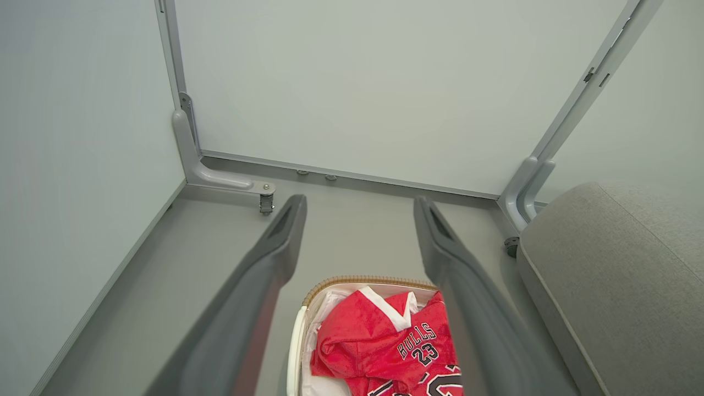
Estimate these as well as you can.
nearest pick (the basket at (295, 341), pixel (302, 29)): basket at (295, 341)
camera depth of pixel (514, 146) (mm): 767
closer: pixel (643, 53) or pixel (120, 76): pixel (120, 76)
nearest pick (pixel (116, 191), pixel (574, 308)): pixel (116, 191)
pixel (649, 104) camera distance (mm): 690
